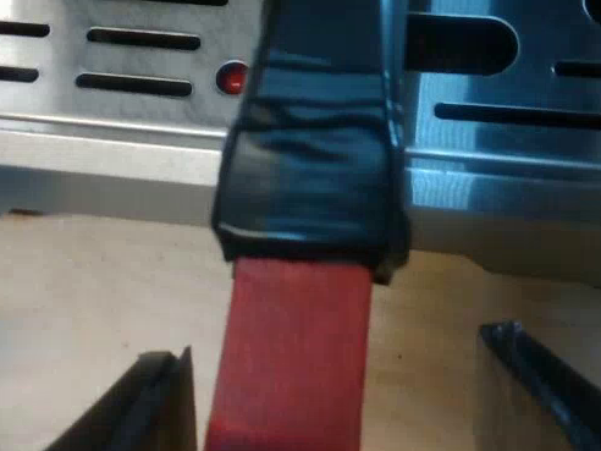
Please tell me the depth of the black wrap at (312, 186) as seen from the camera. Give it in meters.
0.101

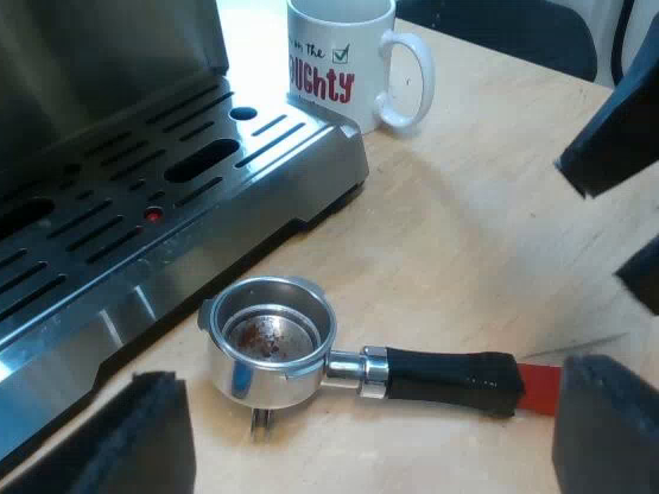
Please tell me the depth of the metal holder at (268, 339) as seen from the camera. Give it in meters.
0.354

